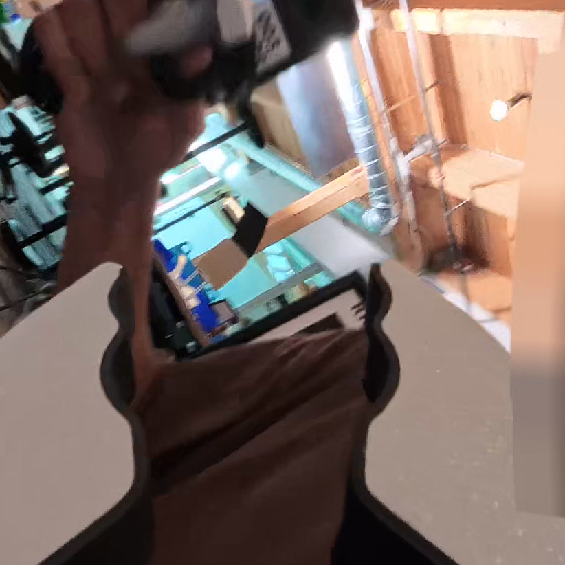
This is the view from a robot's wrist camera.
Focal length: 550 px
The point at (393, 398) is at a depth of 0.087 m.
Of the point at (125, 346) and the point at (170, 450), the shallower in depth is the point at (125, 346).
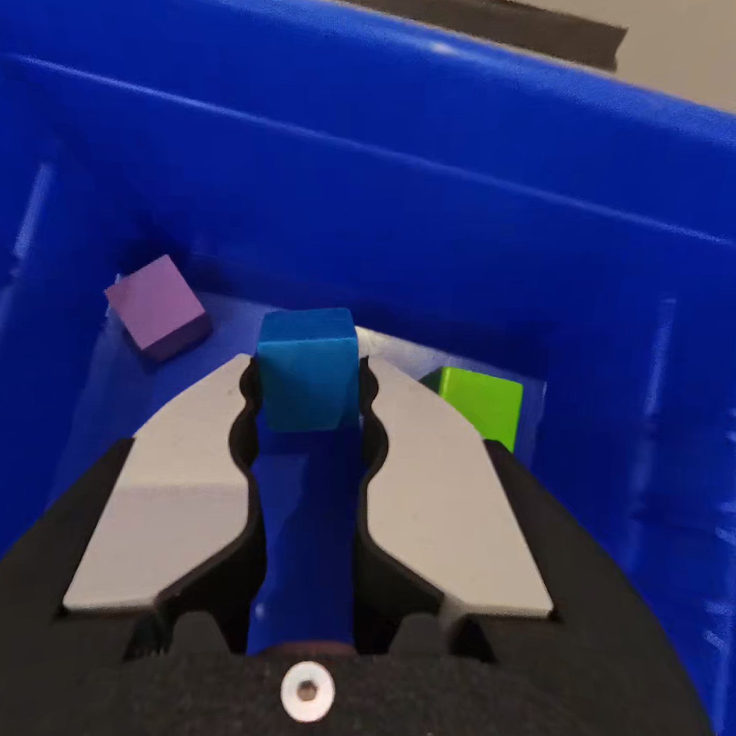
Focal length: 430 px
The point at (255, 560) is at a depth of 0.069 m.
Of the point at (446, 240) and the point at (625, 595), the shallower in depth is the point at (625, 595).
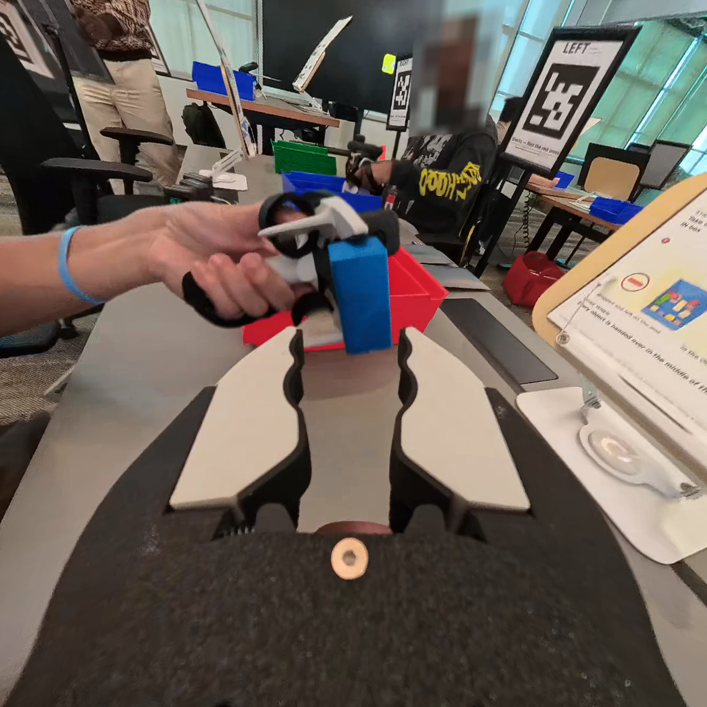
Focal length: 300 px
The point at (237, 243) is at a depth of 0.240 m.
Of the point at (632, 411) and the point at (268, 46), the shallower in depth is the point at (632, 411).
